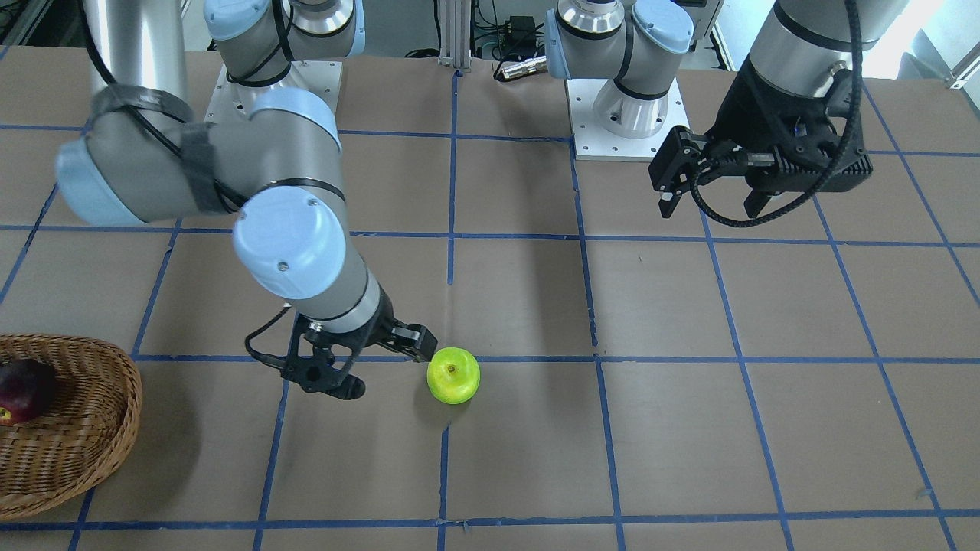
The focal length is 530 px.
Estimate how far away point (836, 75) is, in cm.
36.4
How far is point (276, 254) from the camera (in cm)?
38.8
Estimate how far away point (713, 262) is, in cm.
96.9
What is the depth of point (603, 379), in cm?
84.7
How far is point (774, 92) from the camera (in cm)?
39.5
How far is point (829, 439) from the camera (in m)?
0.819
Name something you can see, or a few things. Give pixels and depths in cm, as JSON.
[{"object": "aluminium frame post", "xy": [455, 15], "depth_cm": 109.0}, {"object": "silver metal cylinder", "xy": [528, 66], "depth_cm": 117.9}]
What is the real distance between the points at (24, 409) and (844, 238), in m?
1.350
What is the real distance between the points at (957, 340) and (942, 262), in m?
0.165
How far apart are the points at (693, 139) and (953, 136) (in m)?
1.101
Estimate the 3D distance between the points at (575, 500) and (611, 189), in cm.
58.0
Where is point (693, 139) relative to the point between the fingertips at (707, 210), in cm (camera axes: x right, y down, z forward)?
-5.0, -4.9, -9.2
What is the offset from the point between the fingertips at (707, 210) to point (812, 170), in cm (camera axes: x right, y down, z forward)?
0.1, -0.4, -18.0
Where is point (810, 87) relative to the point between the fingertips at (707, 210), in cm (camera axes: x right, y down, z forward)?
0.4, -6.5, -17.2
